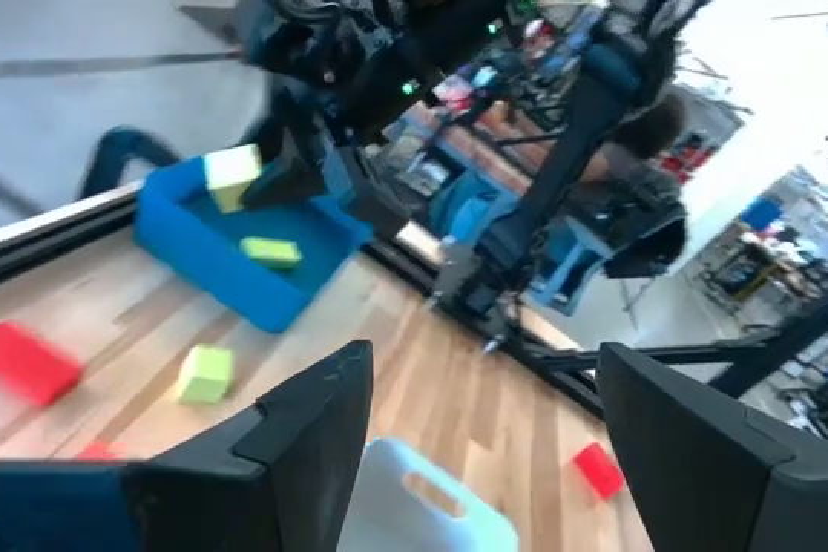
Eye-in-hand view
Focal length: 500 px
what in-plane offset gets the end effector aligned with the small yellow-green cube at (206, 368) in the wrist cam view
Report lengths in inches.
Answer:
Left 7.9 inches / down 5.5 inches
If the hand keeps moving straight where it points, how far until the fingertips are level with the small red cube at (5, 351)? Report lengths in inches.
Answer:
7.4 inches
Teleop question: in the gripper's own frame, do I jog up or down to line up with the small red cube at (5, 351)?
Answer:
Down
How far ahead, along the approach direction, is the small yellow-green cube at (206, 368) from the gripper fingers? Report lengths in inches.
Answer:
9.5 inches
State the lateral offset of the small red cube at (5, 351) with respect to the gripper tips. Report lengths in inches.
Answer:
Left 11.8 inches
